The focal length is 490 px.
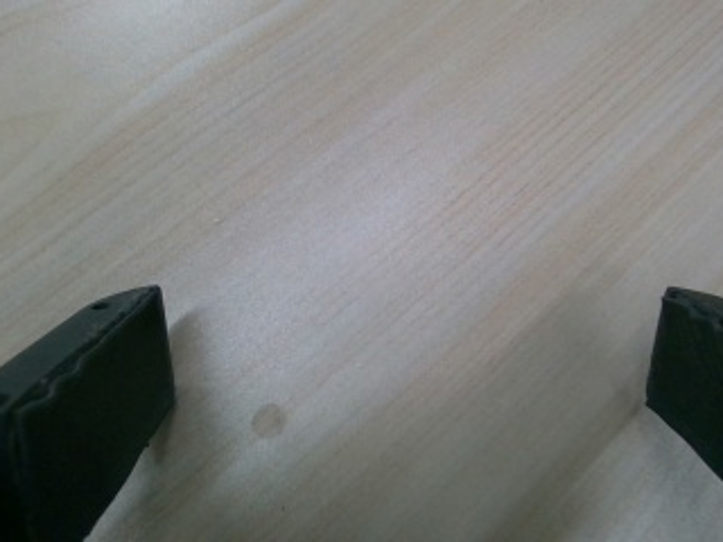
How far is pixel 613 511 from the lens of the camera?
3.64 inches

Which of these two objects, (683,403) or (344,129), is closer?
(683,403)

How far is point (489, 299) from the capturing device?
10.5cm

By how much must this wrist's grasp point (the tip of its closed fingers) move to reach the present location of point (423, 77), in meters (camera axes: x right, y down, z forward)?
(0.006, -0.056, 0.009)

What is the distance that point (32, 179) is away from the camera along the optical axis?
108 mm

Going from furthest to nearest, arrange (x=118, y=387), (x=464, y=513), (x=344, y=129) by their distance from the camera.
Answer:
(x=344, y=129), (x=464, y=513), (x=118, y=387)

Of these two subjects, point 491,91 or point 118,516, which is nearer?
point 118,516

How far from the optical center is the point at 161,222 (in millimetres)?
106

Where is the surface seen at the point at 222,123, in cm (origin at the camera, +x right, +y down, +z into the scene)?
(-3.3, -3.5, 11.5)

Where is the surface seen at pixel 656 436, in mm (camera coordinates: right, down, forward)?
(59, 33, 97)

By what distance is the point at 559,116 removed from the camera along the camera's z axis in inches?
4.78

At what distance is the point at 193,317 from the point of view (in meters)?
0.10

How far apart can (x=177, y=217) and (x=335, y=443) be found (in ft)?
0.19

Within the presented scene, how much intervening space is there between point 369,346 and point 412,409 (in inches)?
0.59

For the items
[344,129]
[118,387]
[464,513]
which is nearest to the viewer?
[118,387]

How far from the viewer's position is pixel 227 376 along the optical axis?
0.10 meters

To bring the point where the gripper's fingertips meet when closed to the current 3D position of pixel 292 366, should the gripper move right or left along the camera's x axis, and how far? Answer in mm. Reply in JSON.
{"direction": "left", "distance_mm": 23}

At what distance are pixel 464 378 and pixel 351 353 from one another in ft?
0.08

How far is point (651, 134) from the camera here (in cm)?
12.1

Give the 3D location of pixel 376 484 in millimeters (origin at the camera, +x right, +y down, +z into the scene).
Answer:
(3, 40, 92)

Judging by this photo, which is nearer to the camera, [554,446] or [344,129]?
[554,446]

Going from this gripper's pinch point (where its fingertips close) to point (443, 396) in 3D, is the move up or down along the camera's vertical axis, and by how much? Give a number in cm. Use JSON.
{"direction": "down", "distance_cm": 1.7}

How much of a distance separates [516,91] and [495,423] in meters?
0.08

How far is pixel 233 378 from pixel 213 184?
0.04 m

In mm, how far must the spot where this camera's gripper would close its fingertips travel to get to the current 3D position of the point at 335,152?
38

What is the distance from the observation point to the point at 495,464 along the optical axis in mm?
94

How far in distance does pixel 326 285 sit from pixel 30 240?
6.4cm
